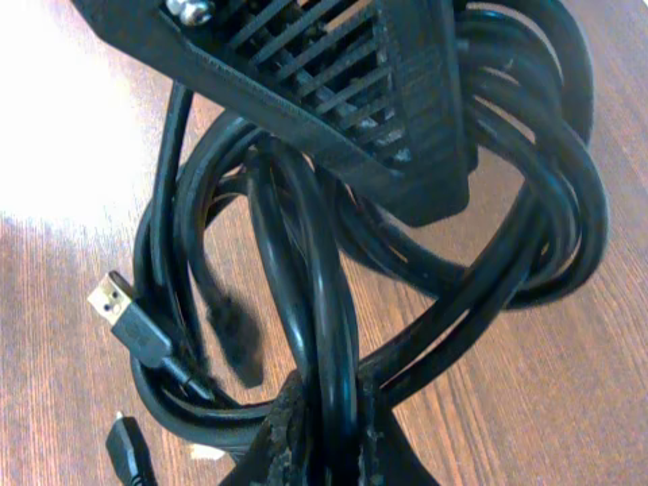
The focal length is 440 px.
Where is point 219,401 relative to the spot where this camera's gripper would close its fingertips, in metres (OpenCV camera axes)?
(-0.033, 0.010, 0.030)

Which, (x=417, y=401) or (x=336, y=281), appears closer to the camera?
(x=336, y=281)

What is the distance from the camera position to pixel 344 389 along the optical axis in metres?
0.08

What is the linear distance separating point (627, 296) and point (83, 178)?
17.71 inches

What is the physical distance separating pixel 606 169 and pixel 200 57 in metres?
0.43

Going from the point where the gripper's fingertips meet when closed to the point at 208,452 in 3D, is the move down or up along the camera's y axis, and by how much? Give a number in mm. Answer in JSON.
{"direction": "down", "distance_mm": 100}

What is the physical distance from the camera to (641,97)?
43.8cm

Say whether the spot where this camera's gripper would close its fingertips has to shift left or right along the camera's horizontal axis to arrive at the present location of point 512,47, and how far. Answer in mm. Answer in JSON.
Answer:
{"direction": "right", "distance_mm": 33}

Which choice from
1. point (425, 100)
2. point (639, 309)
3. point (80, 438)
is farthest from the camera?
point (639, 309)

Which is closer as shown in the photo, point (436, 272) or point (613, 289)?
point (436, 272)

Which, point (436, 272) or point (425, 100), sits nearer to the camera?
point (425, 100)

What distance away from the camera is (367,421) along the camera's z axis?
71 mm

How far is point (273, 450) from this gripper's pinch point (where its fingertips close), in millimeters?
33

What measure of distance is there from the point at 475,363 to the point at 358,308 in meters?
0.10

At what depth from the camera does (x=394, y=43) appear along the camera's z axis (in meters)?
0.07

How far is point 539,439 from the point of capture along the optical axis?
11.92 inches

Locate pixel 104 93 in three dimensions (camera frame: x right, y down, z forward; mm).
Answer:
(-187, -128, 381)

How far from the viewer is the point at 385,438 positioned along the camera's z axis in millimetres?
66

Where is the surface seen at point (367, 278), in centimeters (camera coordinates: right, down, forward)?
(3.4, 2.7, 33.7)

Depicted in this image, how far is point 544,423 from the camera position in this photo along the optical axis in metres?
0.31

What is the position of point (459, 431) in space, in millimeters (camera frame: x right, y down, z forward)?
(95, 131, 301)

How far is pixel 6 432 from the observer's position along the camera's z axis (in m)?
0.28

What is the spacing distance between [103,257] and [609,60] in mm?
529

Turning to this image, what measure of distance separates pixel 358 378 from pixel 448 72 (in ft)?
0.20

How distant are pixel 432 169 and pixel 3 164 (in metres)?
0.38

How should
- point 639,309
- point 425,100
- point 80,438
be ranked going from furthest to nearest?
point 639,309 → point 80,438 → point 425,100

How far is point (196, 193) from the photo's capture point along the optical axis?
0.13 meters
